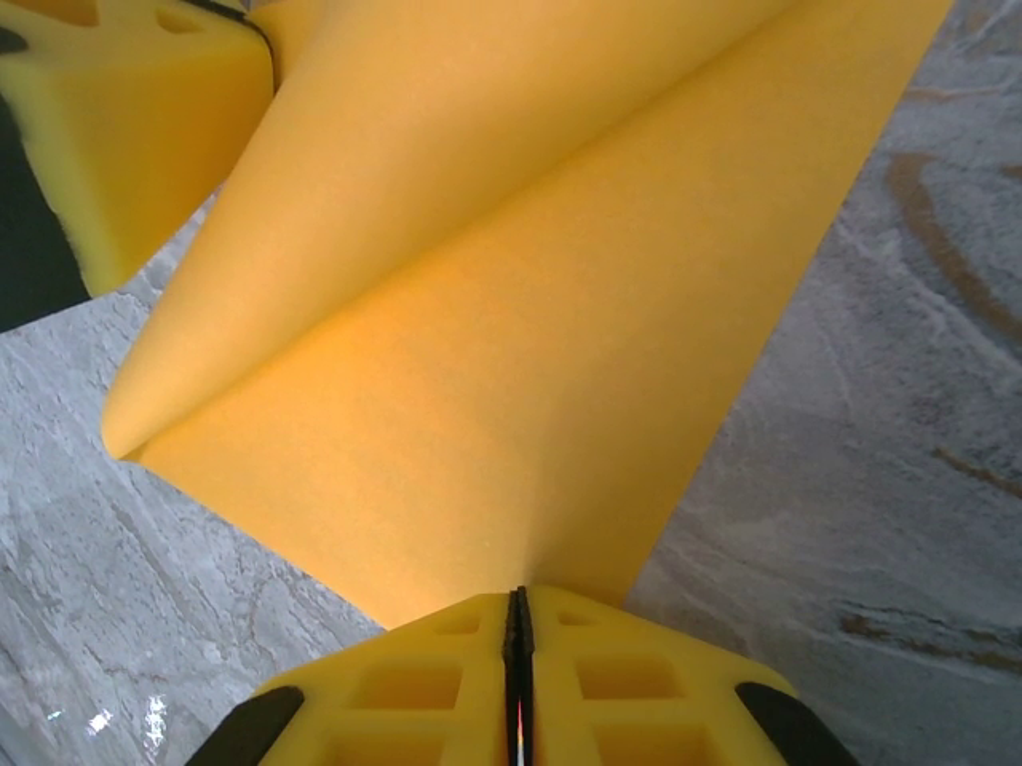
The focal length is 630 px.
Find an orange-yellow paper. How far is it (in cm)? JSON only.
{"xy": [449, 347], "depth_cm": 9.3}
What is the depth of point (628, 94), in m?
0.067
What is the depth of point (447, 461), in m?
0.097
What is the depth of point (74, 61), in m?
0.064
